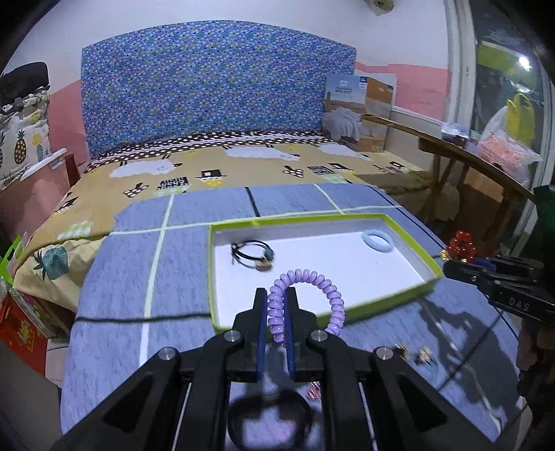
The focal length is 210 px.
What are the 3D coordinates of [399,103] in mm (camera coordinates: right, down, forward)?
(897, -969, 1115)

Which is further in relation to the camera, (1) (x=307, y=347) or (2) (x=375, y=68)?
(2) (x=375, y=68)

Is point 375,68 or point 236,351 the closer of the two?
point 236,351

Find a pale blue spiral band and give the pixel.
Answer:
(376, 239)

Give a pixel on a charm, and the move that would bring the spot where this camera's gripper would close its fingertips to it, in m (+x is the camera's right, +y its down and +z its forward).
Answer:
[253,255], offset (-0.027, -0.013, 0.140)

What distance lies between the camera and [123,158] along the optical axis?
861 millimetres

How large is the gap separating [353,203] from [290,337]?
1.283 ft

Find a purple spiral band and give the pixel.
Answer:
[312,281]

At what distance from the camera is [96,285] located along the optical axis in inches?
7.67

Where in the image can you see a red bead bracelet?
(461,245)

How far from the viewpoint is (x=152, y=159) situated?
856mm

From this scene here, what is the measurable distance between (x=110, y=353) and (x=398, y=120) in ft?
5.661

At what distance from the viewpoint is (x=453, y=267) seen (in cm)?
15.2

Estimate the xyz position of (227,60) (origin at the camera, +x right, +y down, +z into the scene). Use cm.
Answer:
(-29.4, -110.1, 95.5)

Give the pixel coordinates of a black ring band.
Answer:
[270,422]

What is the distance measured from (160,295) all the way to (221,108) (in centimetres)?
131.3

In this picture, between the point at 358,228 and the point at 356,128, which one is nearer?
the point at 358,228

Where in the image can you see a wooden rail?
[468,156]

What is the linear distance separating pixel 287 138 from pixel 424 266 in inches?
48.37

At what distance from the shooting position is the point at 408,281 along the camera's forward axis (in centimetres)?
24.6

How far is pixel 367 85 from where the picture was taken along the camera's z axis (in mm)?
943

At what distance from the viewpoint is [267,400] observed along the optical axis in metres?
0.123

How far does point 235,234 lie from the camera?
0.280 metres
